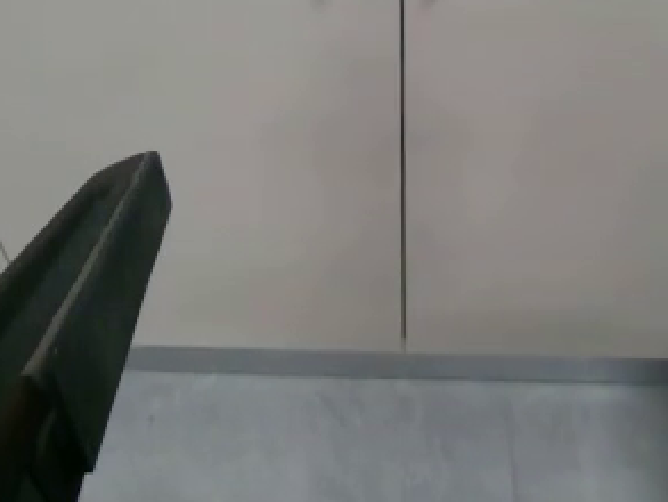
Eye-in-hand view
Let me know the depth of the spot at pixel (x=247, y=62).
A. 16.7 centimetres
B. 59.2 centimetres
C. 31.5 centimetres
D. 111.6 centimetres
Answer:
B
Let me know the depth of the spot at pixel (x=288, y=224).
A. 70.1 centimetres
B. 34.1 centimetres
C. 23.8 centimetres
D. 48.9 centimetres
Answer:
A
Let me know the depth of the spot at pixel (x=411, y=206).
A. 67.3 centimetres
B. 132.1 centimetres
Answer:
A
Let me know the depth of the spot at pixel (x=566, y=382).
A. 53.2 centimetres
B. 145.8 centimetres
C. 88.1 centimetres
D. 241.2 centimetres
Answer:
C
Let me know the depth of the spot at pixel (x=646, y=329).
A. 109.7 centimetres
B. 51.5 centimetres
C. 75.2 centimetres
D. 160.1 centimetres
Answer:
C
